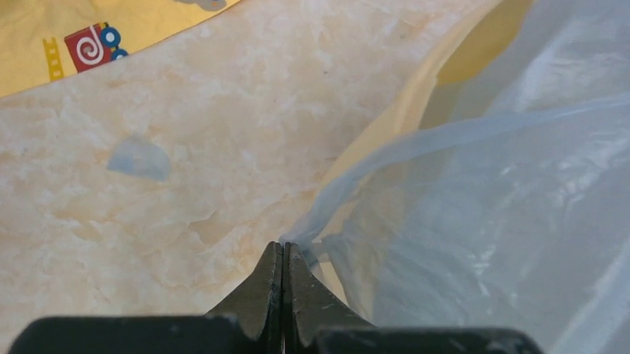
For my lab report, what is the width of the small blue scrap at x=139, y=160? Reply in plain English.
roughly 3.8 cm
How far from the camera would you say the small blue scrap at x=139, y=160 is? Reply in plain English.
Roughly 35.3 cm.
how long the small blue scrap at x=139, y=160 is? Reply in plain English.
My estimate is 5.5 cm.
